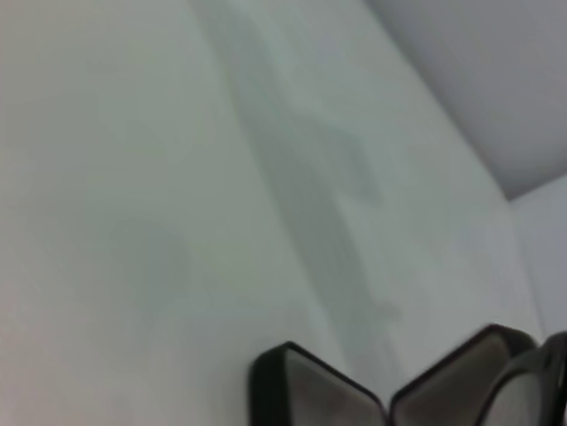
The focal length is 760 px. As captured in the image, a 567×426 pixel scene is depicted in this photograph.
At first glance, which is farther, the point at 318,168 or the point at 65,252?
the point at 318,168

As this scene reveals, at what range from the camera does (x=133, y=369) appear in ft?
0.754

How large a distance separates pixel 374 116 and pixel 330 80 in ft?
0.178

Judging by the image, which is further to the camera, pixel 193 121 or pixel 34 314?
pixel 193 121

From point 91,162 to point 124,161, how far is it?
0.017 meters

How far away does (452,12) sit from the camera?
0.599m

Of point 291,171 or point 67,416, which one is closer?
point 67,416

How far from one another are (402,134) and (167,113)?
27.4 cm

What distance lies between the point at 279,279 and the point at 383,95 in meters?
0.267

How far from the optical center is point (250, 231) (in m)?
0.322

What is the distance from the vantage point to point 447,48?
61.8 cm

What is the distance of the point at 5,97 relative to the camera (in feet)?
0.771

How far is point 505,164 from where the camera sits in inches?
26.56

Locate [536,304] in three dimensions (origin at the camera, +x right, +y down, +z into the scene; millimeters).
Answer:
(191, 69, 592)

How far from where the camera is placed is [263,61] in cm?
40.3

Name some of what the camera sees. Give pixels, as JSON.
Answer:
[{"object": "glasses", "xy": [525, 421]}]

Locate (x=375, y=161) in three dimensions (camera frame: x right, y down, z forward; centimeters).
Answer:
(5.7, -3.2, 47.9)

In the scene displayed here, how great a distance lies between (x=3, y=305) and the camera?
0.201 meters
